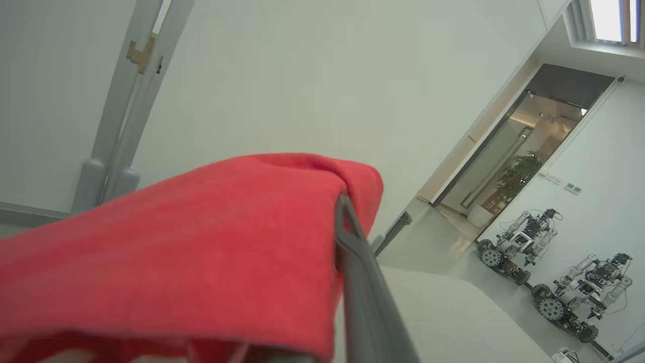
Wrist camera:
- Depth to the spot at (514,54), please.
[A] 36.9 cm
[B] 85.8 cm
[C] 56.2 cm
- [B] 85.8 cm
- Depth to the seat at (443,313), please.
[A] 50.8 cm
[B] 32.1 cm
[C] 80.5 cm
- [A] 50.8 cm
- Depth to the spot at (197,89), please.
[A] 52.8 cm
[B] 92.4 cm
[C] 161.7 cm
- [A] 52.8 cm
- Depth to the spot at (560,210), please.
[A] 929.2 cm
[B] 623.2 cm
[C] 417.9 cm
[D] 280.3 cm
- [D] 280.3 cm
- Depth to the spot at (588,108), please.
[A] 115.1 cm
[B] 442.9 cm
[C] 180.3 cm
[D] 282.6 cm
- [D] 282.6 cm
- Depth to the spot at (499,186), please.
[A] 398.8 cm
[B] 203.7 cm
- [A] 398.8 cm
